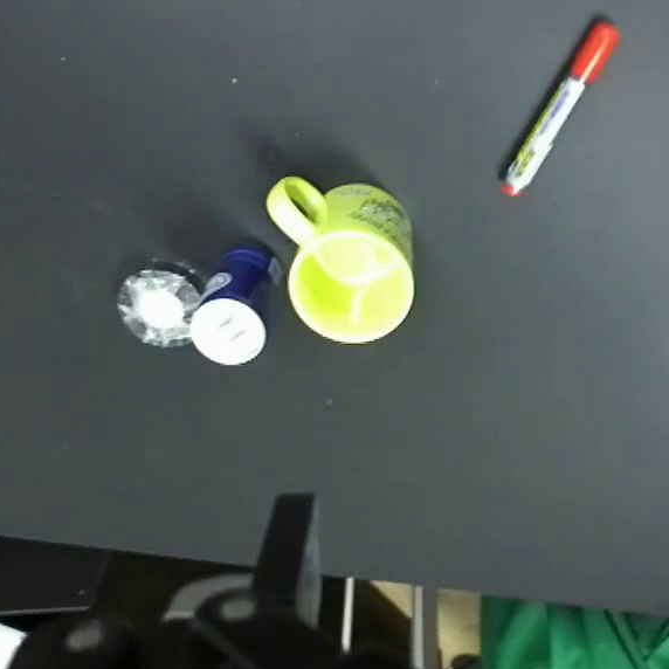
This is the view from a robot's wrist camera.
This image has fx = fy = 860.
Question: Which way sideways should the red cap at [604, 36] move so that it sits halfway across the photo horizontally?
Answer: left

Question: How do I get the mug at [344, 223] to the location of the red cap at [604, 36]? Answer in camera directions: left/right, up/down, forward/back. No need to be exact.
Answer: right: 18 cm / up: 12 cm / back: 2 cm

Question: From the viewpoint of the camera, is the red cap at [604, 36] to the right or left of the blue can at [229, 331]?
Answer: right

